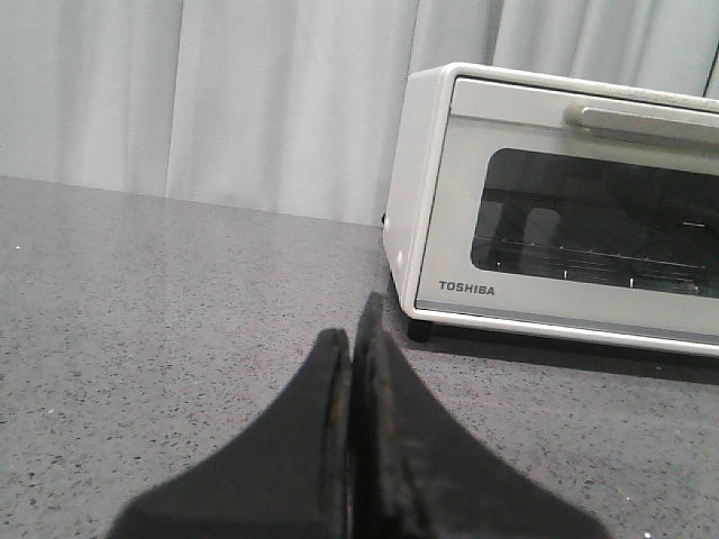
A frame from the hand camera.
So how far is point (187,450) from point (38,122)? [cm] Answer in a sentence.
Going straight from point (187,450) to point (38,122) covers 63.4 cm.

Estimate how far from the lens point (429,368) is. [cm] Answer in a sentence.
Point (429,368) appears at a camera distance of 38.2 cm.

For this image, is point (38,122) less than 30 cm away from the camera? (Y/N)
N.

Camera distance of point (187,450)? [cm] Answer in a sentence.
Point (187,450) lies at roughly 26.6 cm from the camera.

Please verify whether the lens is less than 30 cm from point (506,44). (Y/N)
N.

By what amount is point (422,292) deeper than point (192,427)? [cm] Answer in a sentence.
The distance from the camera to point (422,292) minus the distance to point (192,427) comes out to 11.2 cm.

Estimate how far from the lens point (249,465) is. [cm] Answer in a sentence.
In camera coordinates, point (249,465) has a depth of 6.6 cm.

